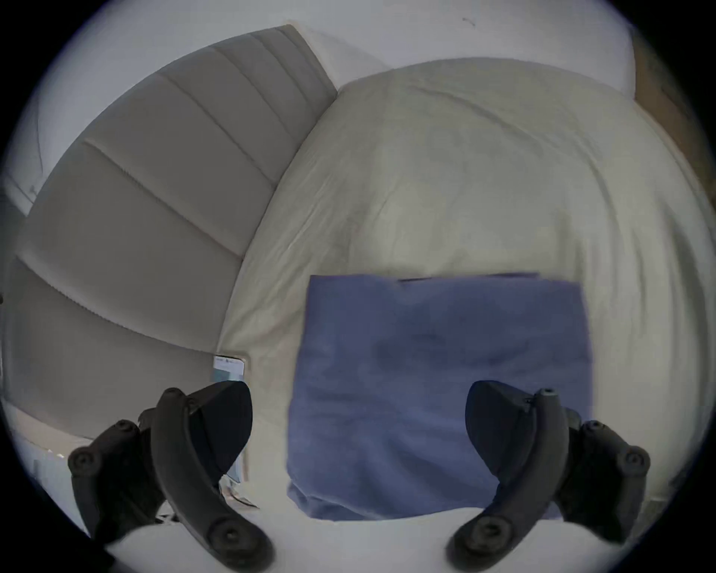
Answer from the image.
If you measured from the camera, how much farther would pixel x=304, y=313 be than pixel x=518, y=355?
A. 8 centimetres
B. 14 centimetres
A
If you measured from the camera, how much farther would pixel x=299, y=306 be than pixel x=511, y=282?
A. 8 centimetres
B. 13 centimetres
A
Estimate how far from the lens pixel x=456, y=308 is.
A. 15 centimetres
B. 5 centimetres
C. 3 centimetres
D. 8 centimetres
A
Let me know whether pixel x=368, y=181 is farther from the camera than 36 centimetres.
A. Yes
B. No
B
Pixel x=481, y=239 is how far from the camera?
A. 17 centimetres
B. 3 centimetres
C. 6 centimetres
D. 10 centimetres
A
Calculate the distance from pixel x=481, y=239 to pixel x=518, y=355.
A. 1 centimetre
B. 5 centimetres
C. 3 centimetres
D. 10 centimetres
D
